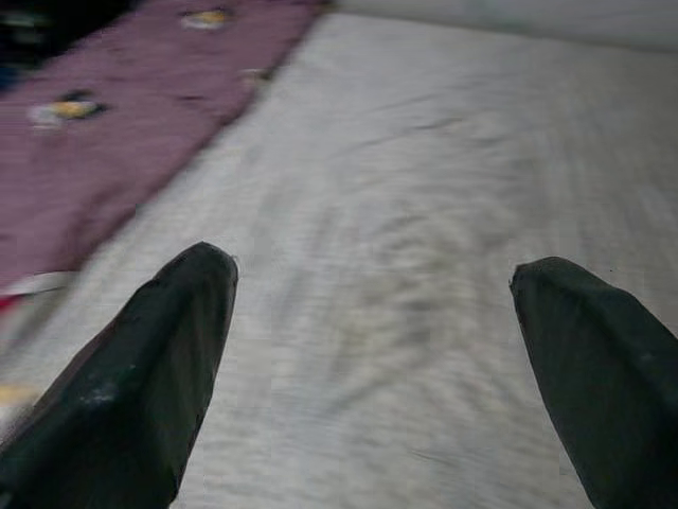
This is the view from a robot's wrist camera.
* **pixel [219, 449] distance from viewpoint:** 39 centimetres.
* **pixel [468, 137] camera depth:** 78 centimetres.
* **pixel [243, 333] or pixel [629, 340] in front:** Pixel [629, 340].
